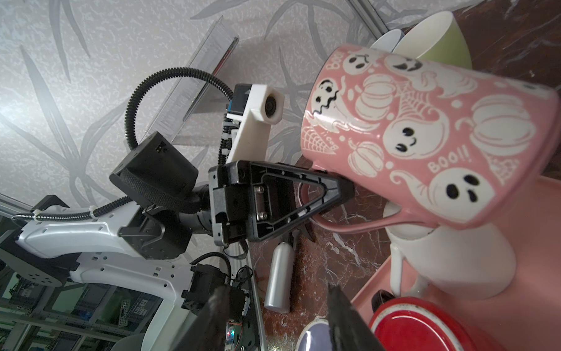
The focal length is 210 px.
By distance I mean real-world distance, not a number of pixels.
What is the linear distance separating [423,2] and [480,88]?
587 millimetres

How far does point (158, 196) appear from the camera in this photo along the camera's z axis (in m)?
0.204

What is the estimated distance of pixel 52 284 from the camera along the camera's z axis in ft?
1.059

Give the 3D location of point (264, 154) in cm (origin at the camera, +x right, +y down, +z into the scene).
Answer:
(-1.9, -2.2, 22.9)

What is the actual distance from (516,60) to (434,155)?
1.084 ft

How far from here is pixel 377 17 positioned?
63.0 cm

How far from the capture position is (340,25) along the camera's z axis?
2.116 ft

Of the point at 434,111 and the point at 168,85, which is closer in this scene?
the point at 434,111

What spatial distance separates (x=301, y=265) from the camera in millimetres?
418

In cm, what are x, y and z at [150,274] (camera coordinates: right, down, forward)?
(-24.3, 17.2, 38.3)

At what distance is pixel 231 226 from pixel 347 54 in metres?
0.147

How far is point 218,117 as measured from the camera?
2.129 ft

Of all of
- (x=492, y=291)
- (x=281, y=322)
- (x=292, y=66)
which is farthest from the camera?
(x=292, y=66)

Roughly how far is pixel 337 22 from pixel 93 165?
0.826m

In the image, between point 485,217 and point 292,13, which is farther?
point 292,13

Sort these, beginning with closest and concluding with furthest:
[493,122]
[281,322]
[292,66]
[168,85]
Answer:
1. [493,122]
2. [281,322]
3. [168,85]
4. [292,66]

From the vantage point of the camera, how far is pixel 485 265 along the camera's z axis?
0.582 feet

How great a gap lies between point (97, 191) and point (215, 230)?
678mm

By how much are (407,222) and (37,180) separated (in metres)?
0.890

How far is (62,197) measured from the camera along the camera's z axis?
60.5 cm

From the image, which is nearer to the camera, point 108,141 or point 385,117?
point 385,117

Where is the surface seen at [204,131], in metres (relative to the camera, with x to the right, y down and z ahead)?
(-0.239, -0.130, 0.653)

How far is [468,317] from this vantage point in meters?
0.204
